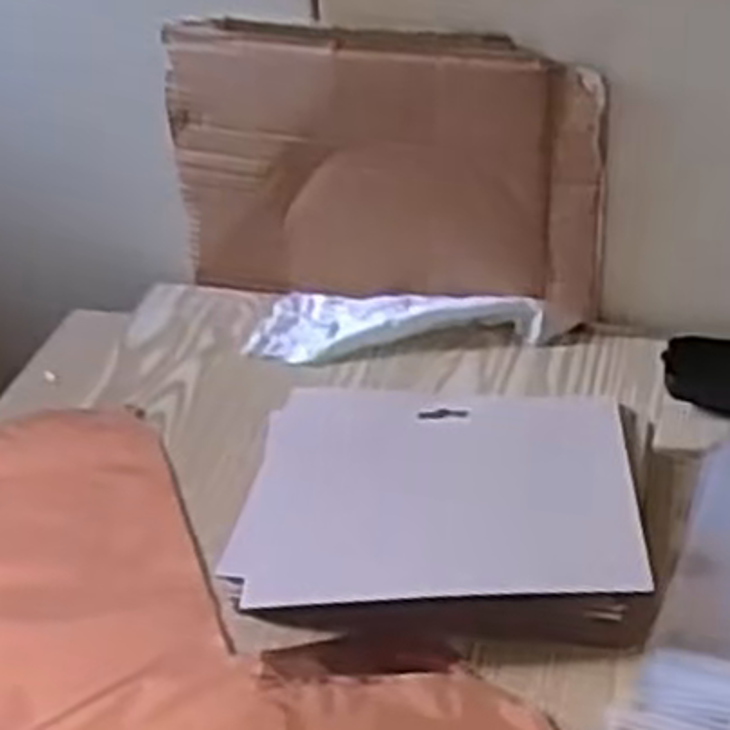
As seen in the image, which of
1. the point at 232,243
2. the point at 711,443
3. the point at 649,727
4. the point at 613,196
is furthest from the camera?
the point at 232,243

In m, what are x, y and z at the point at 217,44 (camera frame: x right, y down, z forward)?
(-0.091, -0.199, 0.877)

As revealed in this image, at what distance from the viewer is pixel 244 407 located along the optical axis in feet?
2.738

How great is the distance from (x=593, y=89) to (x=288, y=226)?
23.2 centimetres

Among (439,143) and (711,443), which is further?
(439,143)

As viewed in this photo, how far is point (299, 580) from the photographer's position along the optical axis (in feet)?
2.168

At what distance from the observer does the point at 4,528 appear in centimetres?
75.4

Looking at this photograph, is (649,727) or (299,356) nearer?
(649,727)

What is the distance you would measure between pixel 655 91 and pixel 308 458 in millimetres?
309

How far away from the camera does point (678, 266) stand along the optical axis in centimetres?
86.5

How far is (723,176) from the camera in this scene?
0.831m

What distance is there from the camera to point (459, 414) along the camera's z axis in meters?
0.753

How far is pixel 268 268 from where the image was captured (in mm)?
947

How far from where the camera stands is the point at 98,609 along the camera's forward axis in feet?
2.239

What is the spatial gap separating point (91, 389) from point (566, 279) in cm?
31.4

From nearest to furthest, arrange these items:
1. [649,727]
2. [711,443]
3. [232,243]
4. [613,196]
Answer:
[649,727], [711,443], [613,196], [232,243]

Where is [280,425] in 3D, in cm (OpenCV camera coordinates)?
(-4.6, 3.4, 75.4)

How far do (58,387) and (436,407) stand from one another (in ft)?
0.841

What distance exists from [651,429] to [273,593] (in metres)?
0.241

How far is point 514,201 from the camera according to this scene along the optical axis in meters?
0.867

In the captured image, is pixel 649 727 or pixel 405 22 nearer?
pixel 649 727

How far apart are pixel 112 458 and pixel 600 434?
28.7cm

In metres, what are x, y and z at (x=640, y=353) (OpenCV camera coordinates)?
(0.174, -0.007, 0.843)
